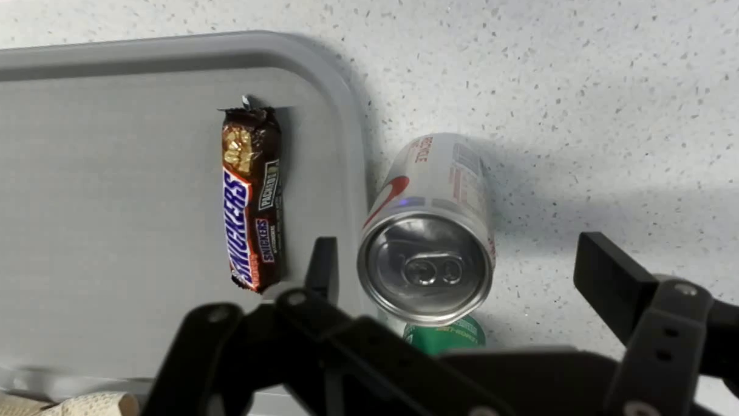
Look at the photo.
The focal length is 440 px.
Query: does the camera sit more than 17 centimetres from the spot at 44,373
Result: Yes.
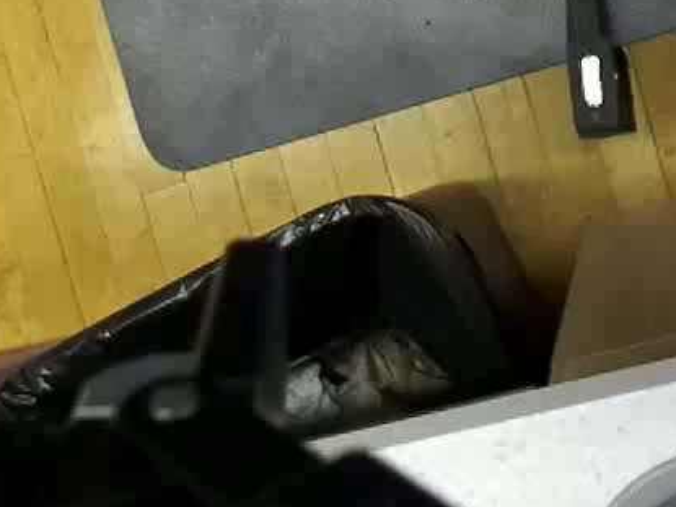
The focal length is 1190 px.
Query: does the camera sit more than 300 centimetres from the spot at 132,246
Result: No.
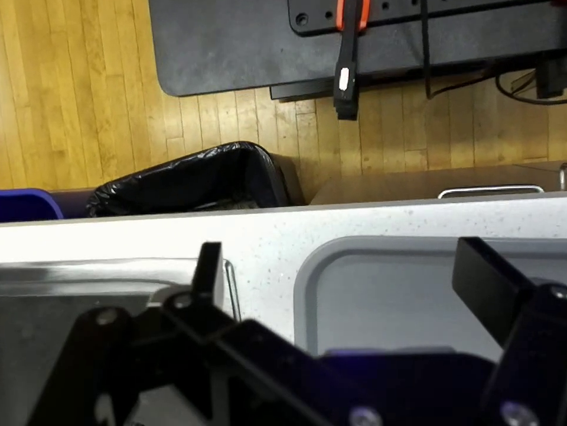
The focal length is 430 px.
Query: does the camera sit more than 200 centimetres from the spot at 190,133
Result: No.
